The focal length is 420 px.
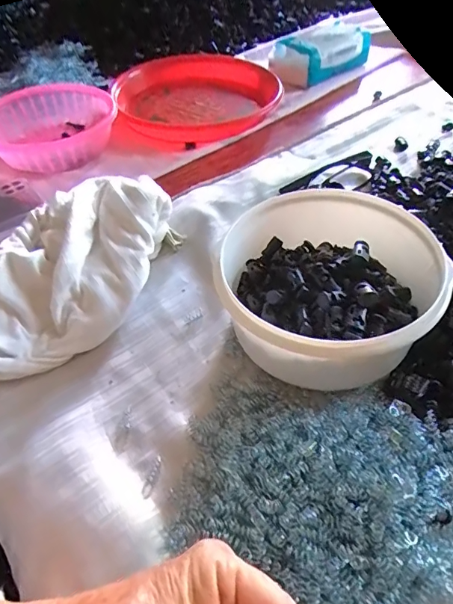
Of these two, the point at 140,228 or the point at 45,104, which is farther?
the point at 45,104

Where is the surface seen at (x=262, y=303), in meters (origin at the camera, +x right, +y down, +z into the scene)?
(0.027, 0.001, 0.317)

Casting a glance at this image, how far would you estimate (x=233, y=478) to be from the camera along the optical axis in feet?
0.89

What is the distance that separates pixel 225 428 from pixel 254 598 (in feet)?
0.39

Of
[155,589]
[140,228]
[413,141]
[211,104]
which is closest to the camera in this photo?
[155,589]

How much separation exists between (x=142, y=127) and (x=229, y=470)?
21.39 inches

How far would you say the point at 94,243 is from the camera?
384 mm

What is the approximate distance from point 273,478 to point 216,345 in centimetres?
12.1

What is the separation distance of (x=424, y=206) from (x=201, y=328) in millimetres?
235

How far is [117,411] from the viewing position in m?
0.32

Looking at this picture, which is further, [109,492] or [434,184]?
[434,184]

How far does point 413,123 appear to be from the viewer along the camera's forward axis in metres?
0.59

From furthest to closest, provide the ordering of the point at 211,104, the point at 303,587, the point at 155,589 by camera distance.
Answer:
the point at 211,104 → the point at 303,587 → the point at 155,589

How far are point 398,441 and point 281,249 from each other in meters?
0.17

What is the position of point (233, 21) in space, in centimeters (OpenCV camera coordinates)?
(1.3, -51.3, 77.0)

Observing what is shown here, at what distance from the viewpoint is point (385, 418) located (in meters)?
0.29

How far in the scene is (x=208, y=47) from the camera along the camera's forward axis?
0.78 meters

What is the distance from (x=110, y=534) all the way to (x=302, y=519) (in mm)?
115

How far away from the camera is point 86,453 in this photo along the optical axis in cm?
29.5

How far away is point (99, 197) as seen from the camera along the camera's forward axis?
401 millimetres

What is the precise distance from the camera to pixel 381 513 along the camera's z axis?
24.6cm

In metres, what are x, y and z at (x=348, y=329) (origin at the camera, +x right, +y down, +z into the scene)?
(0.080, 0.018, 0.276)

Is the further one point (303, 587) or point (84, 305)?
point (84, 305)
